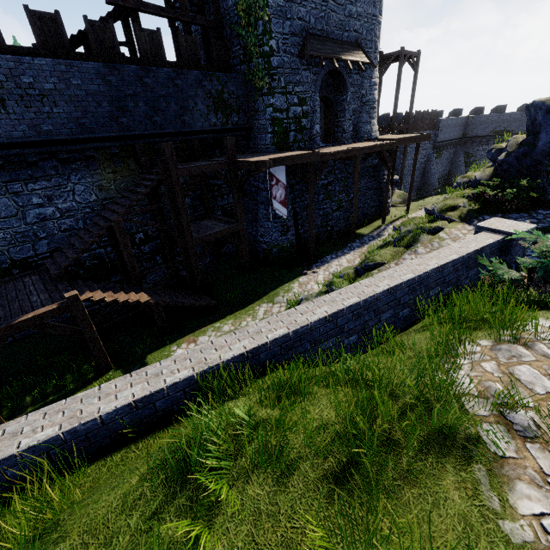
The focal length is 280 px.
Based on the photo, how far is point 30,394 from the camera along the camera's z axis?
9039mm

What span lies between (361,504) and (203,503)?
1.32m

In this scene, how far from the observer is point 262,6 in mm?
13102

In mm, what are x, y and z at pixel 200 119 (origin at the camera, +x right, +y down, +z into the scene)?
(-3892, -8122, 14398)

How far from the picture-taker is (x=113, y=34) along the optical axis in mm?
11688

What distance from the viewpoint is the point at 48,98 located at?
10.2 meters

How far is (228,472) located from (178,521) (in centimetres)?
49

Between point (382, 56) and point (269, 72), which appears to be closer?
point (269, 72)

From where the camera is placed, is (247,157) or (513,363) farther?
(247,157)

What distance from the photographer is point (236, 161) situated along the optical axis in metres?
12.7

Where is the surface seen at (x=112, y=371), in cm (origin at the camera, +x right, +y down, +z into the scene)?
(-573, 340, 968)

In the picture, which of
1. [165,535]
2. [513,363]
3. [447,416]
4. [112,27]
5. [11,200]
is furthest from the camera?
[112,27]

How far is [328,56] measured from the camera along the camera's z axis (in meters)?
15.2

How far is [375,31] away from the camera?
17.8 m

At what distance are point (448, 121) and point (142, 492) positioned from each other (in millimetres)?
44814

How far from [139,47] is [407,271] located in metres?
15.2

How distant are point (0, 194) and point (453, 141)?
46419 millimetres

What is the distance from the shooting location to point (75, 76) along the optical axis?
1054 centimetres

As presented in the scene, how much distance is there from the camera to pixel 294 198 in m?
17.0

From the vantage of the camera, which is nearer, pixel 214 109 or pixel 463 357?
pixel 463 357

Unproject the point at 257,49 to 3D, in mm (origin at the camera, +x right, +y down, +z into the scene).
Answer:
(-906, -11606, 14148)

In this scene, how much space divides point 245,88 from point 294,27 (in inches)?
148

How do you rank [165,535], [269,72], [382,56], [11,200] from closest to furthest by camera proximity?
[165,535] → [11,200] → [269,72] → [382,56]
